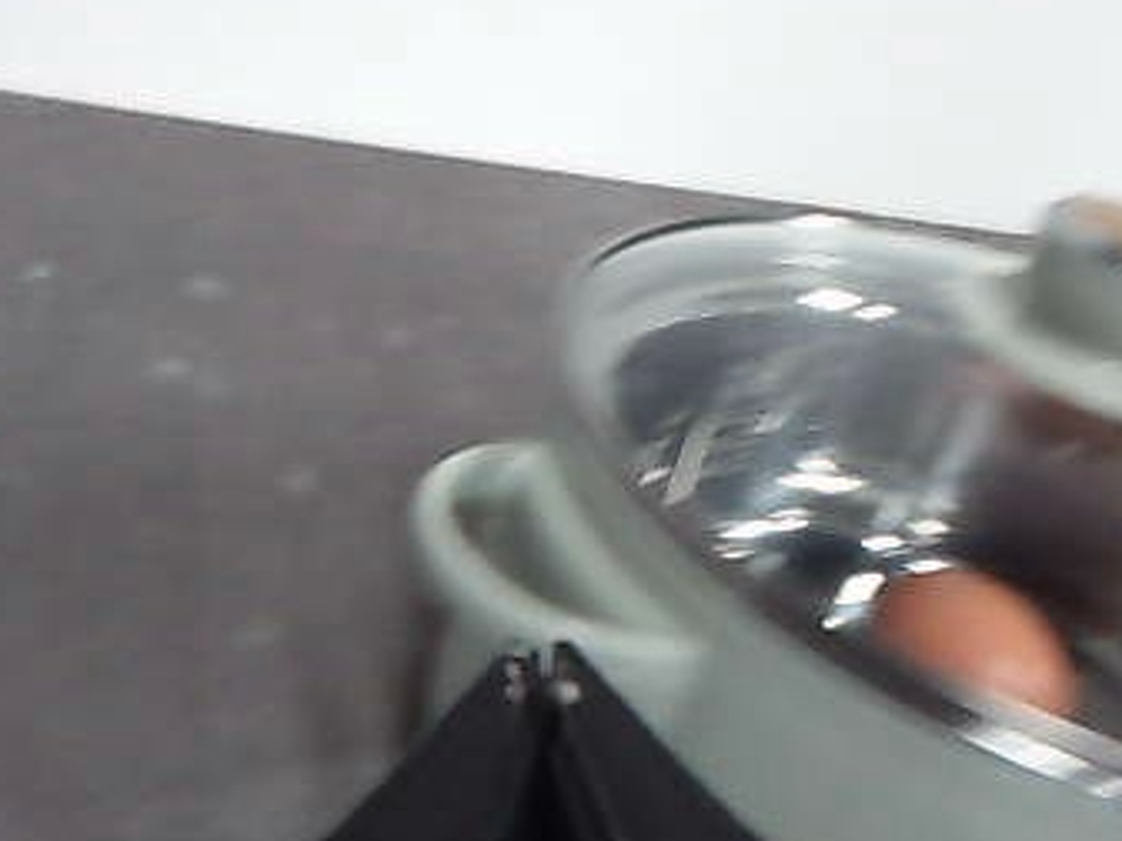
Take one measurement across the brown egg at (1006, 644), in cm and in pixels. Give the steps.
Real span ≈ 4.8 cm
Edge pixels: (887, 597), (1073, 671)
Span in pixels = √((1073 - 887)² + (671 - 597)²) = 200 px
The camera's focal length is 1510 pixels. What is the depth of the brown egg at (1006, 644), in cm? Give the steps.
Depth = focal length × real span / span in pixels = 1510 × 4.8 / 200 = 36.2 cm
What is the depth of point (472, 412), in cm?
59.7
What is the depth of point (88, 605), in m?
0.439
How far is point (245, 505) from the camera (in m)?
0.504
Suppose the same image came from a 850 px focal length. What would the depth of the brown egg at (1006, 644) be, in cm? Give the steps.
Depth = focal length × real span / span in pixels = 850 × 4.8 / 200 = 20.4 cm
